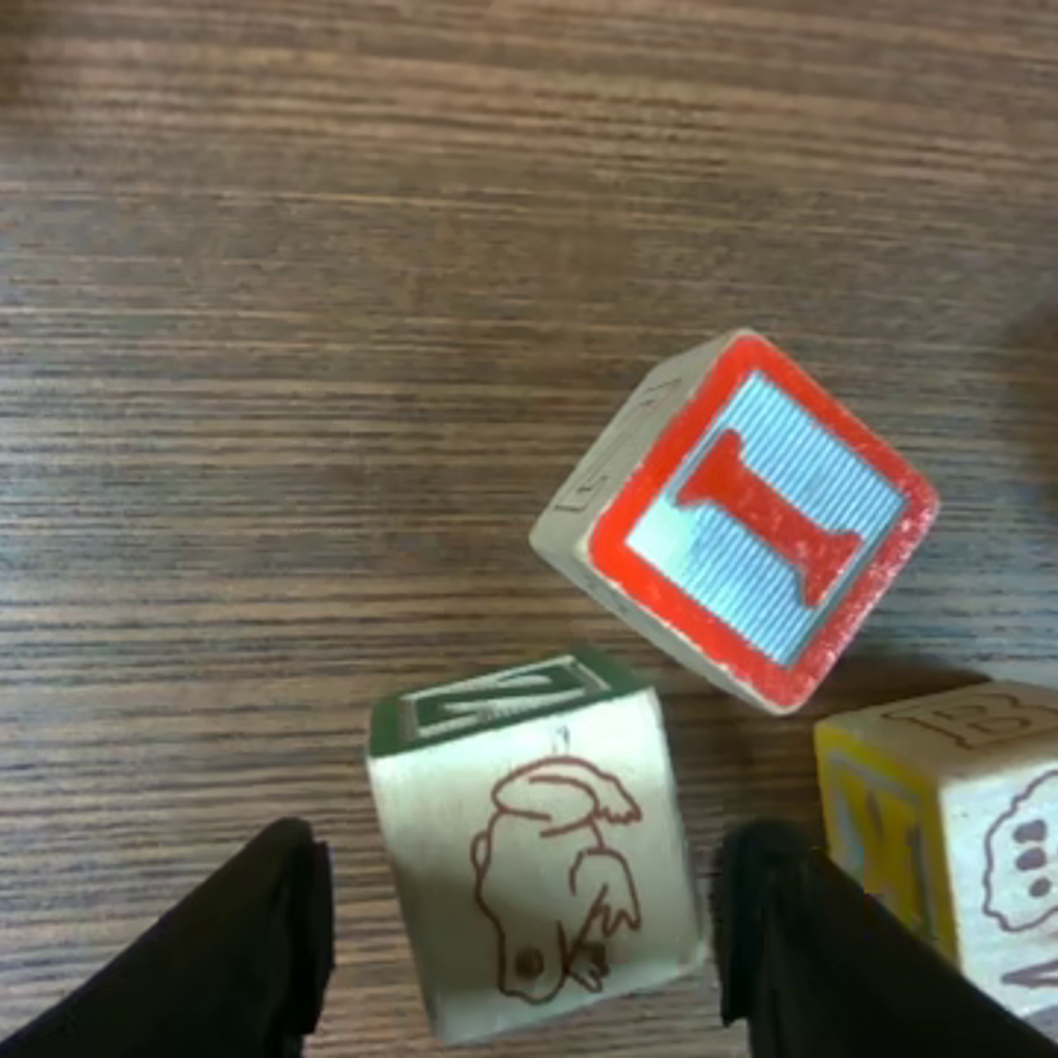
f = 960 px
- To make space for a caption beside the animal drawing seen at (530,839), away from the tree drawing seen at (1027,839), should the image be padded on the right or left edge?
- left
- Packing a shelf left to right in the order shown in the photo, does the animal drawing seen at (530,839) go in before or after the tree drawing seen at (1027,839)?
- before
